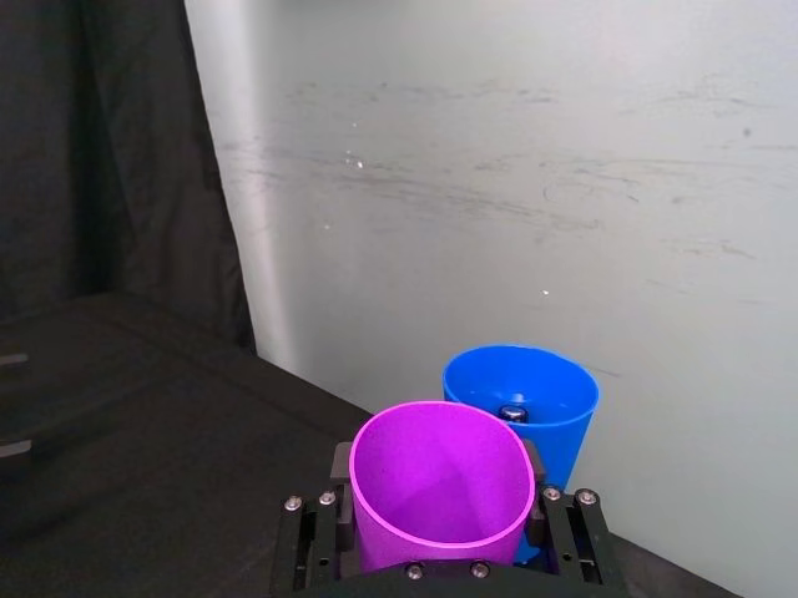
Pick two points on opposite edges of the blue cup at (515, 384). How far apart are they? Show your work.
Real size ≈ 6.2 cm
Edge pixels: (473, 349), (582, 440)
Size in pixels = √((582 − 473)² + (440 − 349)²) = 142 px
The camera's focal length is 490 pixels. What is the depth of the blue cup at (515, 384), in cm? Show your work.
Depth = focal length × real size / size in pixels = 490 × 6.2 / 142 = 21.4 cm
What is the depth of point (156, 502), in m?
0.376
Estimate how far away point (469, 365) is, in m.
0.227
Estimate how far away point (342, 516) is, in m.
0.138
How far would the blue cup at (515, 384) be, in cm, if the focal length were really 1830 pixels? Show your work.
Depth = focal length × real size / size in pixels = 1830 × 6.2 / 142 = 79.9 cm
